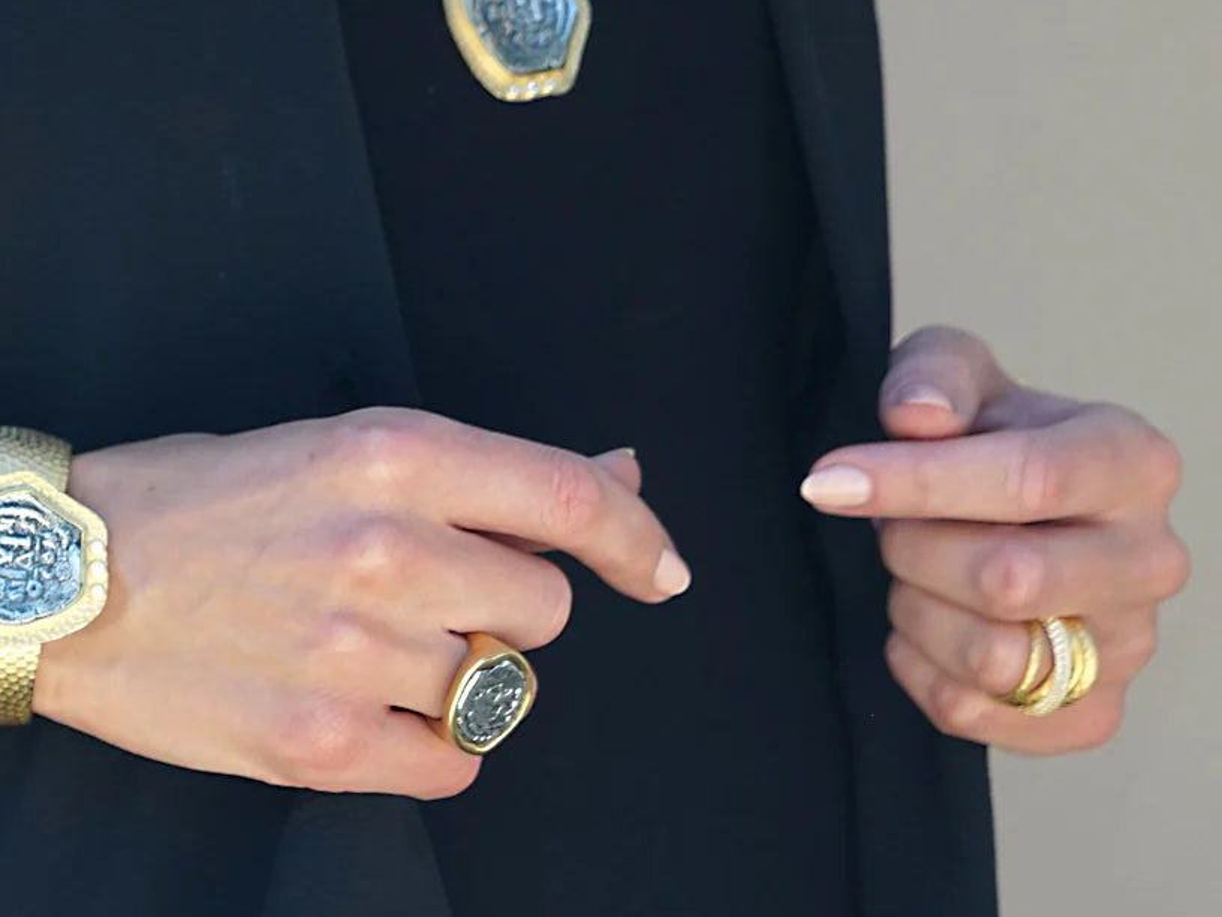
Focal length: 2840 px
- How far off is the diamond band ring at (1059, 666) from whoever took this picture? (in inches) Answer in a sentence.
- The distance between the lens and the diamond band ring at (1059, 666) is 24.8 inches.
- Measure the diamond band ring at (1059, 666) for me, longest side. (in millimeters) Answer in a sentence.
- At full length, the diamond band ring at (1059, 666) measures close to 24 millimeters.
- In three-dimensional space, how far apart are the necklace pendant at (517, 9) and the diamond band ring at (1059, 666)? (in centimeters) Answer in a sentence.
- The distance from the necklace pendant at (517, 9) to the diamond band ring at (1059, 666) is 18.8 centimeters.
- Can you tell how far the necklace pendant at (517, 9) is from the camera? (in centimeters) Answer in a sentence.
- From where the picture was taken, the necklace pendant at (517, 9) is about 60.1 centimeters away.
